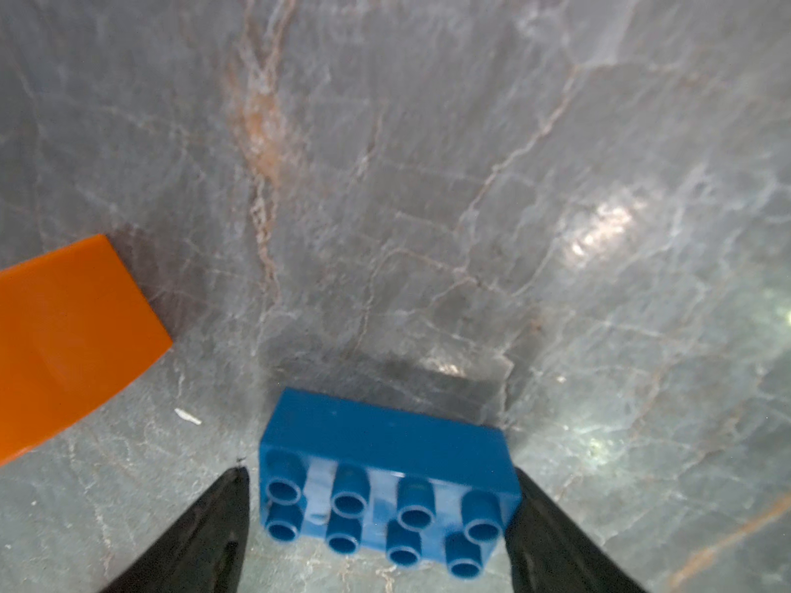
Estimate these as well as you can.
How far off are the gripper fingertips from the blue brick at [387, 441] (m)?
That's about 0.020m.
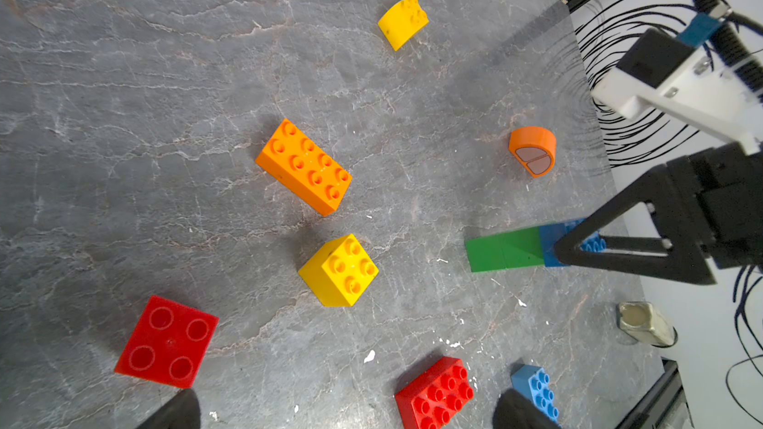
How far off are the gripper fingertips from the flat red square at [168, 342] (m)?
That's about 0.091m.
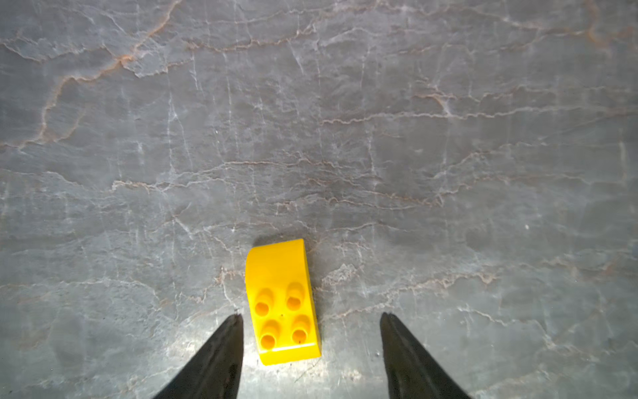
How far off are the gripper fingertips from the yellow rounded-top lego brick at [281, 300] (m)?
That's about 0.025m.
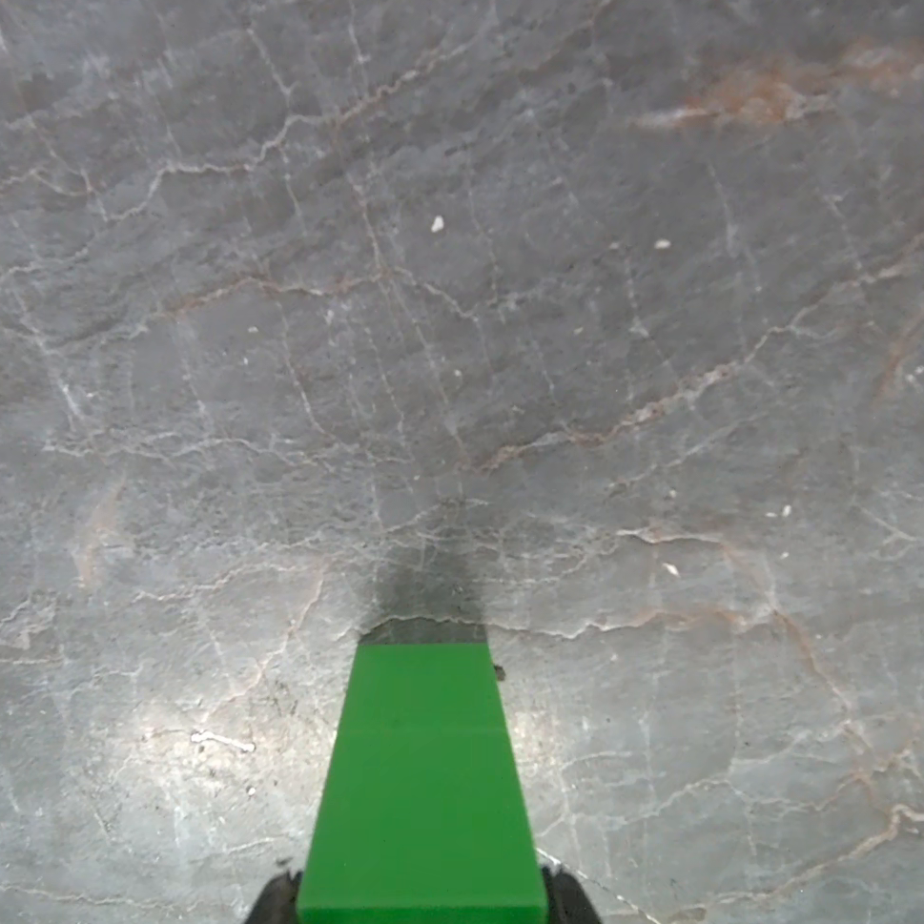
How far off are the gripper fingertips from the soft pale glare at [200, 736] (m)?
That's about 0.086m.
